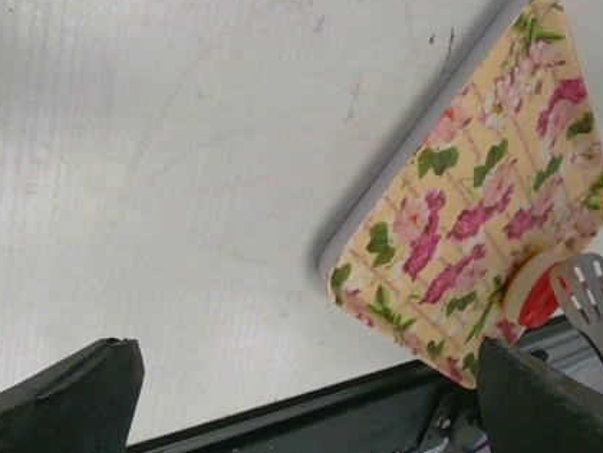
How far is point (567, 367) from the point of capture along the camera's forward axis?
2.529 feet

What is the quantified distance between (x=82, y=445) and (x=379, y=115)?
0.831ft

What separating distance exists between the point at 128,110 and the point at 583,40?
1.066ft

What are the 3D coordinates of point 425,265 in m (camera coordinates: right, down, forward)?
(0.085, 0.027, 0.424)

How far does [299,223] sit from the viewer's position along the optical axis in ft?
1.089

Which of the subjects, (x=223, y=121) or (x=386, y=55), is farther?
(x=386, y=55)

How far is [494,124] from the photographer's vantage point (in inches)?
15.63

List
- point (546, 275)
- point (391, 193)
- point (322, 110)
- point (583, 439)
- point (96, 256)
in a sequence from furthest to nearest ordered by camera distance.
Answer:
point (546, 275), point (391, 193), point (322, 110), point (96, 256), point (583, 439)

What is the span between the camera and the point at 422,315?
18.01 inches

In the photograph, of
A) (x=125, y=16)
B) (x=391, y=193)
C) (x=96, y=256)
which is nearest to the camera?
(x=125, y=16)

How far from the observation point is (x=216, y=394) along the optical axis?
1.161 ft

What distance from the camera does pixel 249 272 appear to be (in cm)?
32.5

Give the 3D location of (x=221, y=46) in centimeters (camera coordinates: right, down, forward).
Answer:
(-3.2, -7.1, 25.6)

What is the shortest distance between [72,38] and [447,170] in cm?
24.1

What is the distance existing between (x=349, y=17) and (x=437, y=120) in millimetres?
82

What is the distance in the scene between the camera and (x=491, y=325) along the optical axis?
544 millimetres

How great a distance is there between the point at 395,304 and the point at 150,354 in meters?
0.182

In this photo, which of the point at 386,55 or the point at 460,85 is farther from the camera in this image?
the point at 460,85

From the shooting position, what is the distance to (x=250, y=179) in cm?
29.8

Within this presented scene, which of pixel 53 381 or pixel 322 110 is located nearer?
pixel 53 381

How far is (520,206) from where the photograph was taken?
470 mm

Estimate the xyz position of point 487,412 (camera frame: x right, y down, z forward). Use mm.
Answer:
(42, 42, 137)

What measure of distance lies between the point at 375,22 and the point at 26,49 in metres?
0.160
